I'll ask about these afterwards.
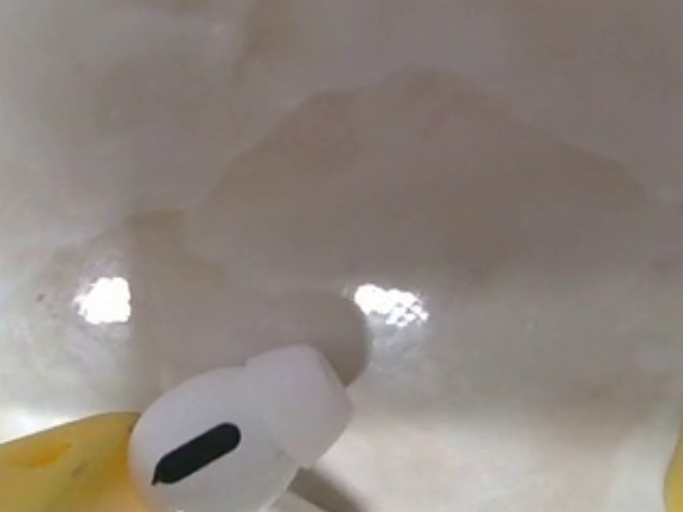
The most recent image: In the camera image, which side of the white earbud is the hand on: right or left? Right.
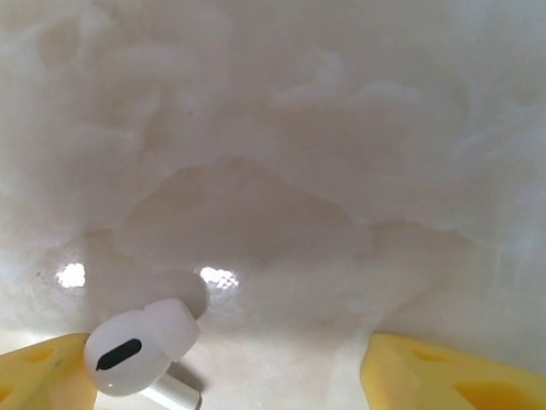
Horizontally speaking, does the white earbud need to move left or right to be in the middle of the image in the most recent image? Right.
